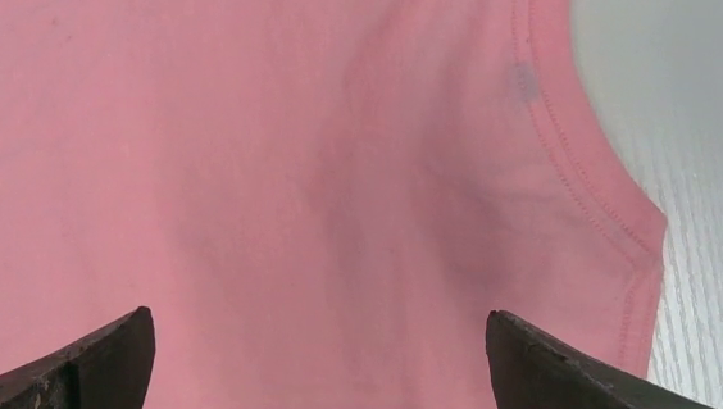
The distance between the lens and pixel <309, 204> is 25.6 cm.
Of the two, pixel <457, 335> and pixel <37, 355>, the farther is pixel <37, 355>.
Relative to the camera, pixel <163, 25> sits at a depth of 27.8 cm.
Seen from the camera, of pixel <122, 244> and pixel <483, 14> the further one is pixel <122, 244>.
